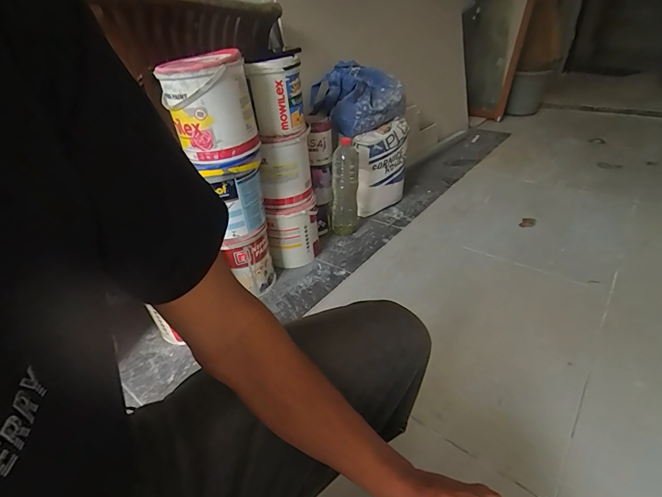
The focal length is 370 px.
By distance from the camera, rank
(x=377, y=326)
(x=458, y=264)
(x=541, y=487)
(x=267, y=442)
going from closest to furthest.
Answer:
(x=267, y=442)
(x=377, y=326)
(x=541, y=487)
(x=458, y=264)

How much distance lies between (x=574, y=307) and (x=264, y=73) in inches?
36.52

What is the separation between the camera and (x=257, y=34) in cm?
102.8

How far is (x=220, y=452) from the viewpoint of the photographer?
0.34 meters

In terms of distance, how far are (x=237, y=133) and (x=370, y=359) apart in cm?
60.8

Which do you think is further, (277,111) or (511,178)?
(511,178)

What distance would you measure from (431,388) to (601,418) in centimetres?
32.2

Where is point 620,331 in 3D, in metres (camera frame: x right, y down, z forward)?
(0.644, 0.183, 0.823)

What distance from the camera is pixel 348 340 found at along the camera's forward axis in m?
0.45

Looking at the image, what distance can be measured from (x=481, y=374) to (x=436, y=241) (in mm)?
510

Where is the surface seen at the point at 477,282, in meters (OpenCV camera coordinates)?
(0.405, 0.094, 1.025)

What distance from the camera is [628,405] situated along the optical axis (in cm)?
72.2

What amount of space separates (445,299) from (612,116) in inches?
72.20

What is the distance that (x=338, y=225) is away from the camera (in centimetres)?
124.1

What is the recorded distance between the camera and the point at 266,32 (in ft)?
3.39

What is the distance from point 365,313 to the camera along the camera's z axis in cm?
47.9

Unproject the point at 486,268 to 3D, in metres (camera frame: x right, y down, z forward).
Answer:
(0.445, 0.058, 1.060)

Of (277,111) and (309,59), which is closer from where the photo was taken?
(277,111)

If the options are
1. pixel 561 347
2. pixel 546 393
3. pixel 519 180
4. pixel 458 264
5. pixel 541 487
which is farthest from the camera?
pixel 519 180

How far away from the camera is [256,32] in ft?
3.37

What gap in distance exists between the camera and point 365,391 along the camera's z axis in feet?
1.39

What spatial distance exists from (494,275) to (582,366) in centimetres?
30.5
